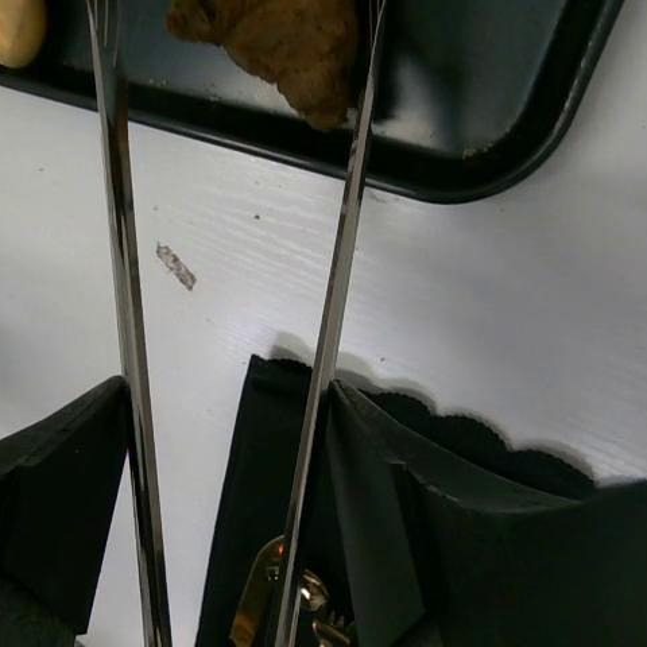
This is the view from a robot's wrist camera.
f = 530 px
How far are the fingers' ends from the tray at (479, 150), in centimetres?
Approx. 13.6 cm
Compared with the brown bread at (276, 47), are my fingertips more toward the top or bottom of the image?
Bottom
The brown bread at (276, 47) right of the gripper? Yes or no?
Yes
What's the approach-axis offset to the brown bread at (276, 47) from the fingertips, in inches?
Approx. 4.4 in
